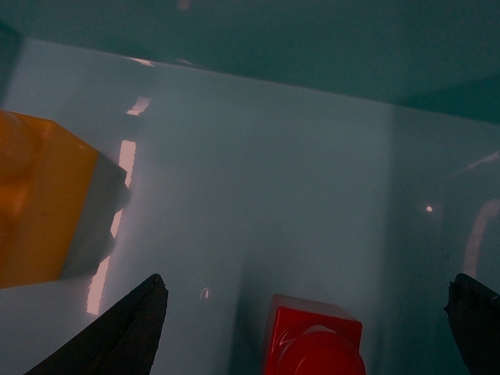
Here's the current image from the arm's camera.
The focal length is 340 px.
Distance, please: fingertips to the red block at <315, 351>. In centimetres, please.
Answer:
2.2 cm
